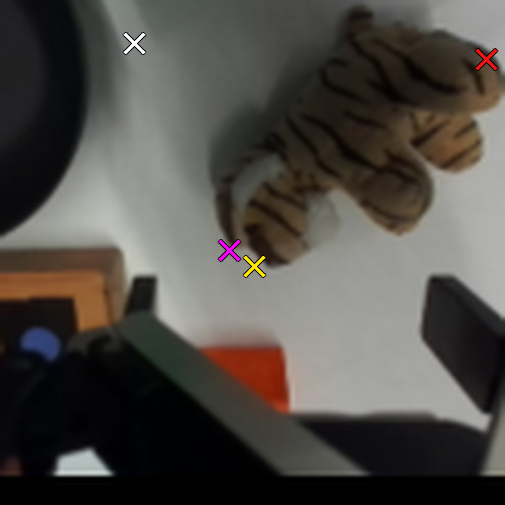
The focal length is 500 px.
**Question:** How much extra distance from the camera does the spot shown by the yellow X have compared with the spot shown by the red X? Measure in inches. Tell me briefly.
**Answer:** 4.5 inches farther.

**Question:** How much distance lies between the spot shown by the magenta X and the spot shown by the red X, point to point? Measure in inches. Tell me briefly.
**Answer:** ~6.5 inches

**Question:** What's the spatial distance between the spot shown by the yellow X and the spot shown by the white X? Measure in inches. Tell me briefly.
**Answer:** roughly 5.7 inches

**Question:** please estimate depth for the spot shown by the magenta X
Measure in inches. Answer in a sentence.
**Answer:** It's 12.0 inches away.

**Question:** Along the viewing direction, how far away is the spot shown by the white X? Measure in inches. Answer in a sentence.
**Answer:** It's 10.1 inches away.

